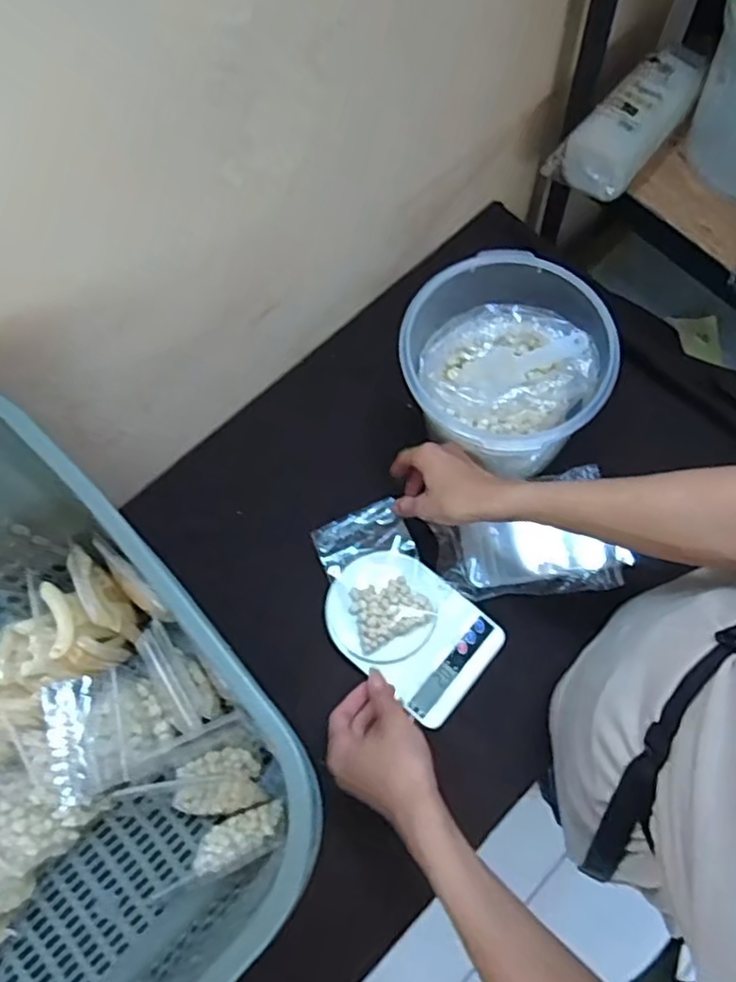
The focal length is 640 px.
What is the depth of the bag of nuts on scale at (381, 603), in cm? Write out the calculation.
Edges: (350, 514), (407, 638)
True size ≈ 14.9 cm
Apparent size = √((407 - 350)² + (638 - 514)²) = 136 px
Distance from the camera = focal length · true size / apparent size = 640 · 14.9 / 136 = 70.1 cm
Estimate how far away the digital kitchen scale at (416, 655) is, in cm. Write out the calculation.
Edges: (340, 571), (472, 687)
True size ≈ 18.9 cm
Apparent size = √((472 - 340)² + (687 - 571)²) = 176 px
Distance from the camera = focal length · true size / apparent size = 640 · 18.9 / 176 = 68.7 cm
